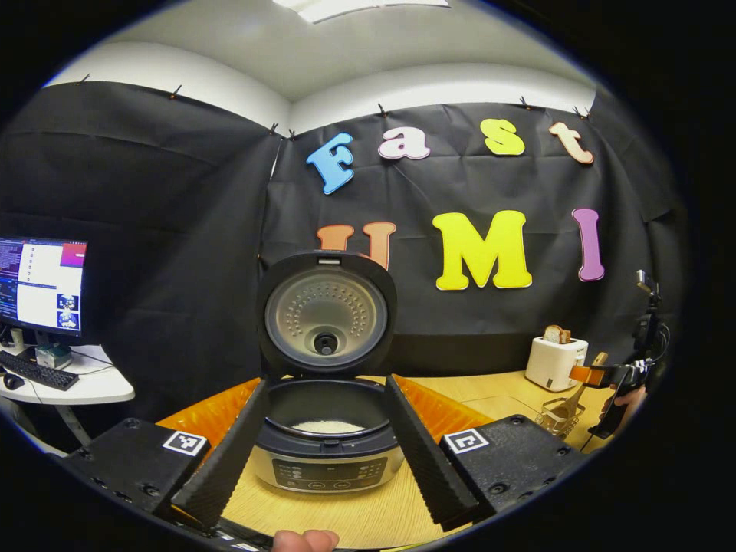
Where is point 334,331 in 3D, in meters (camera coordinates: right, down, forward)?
(-0.053, 0.104, 0.387)

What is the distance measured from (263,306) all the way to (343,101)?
186.4cm

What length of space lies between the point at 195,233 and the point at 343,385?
0.825m

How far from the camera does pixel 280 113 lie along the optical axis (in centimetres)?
149.9

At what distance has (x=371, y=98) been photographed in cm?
127.7

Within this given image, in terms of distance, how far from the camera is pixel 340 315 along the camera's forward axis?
379 mm

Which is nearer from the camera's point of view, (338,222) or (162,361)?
(162,361)

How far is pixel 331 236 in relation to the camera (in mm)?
963

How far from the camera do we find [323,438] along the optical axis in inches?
8.27

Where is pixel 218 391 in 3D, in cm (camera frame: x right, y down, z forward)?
(-60.1, 55.4, 76.3)

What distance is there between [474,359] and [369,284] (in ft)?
2.017

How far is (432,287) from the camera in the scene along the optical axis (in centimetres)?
80.2

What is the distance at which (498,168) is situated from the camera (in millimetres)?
732

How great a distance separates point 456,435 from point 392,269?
31.51 inches

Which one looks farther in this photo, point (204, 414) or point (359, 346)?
point (359, 346)

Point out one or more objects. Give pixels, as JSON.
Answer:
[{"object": "rice cooker", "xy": [326, 451]}, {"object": "chopstick holder", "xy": [560, 417]}, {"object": "monitor", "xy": [37, 284]}]

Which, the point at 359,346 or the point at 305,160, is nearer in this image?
the point at 359,346

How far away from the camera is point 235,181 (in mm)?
894
